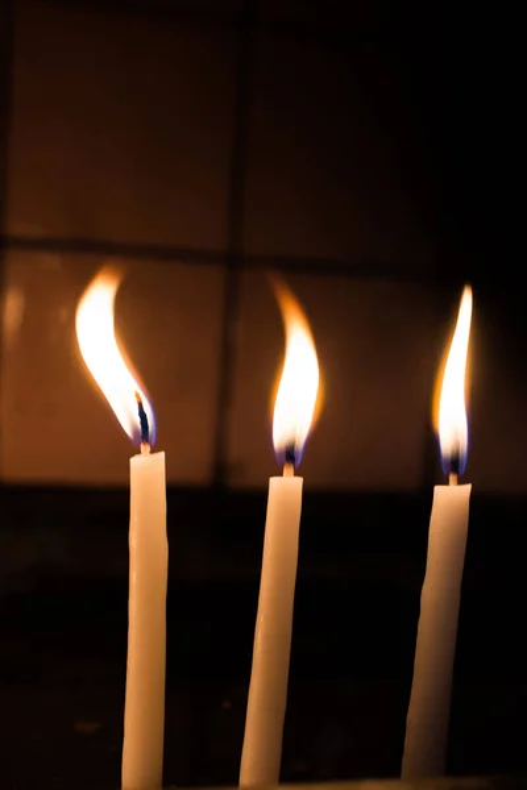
**Question:** check: width of the orange flame @ (294, 381) < 0.02 m?
**Answer:** Yes

**Question:** Estimate the physical length of the candle flame @ (455, 394) from the picture. Round it. Tell me briefly.
**Answer:** Estimated 0.04 m.

**Question:** Please tell me the depth of the orange flame @ (294, 381) as seen from the camera. Round it. Tell me briefly.
**Answer:** Roughly 0.31 m.

